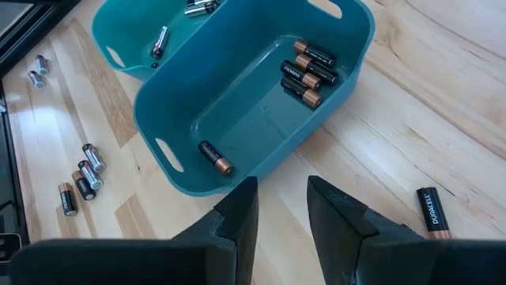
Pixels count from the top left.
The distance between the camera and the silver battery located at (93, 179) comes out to 33.6 centimeters.
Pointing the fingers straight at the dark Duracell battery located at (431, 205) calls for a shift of 12.2 centimeters right and 5.4 centimeters down.
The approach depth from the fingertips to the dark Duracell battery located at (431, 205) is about 6.9 centimeters.
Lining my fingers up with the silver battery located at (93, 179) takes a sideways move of 22.6 centimeters left.
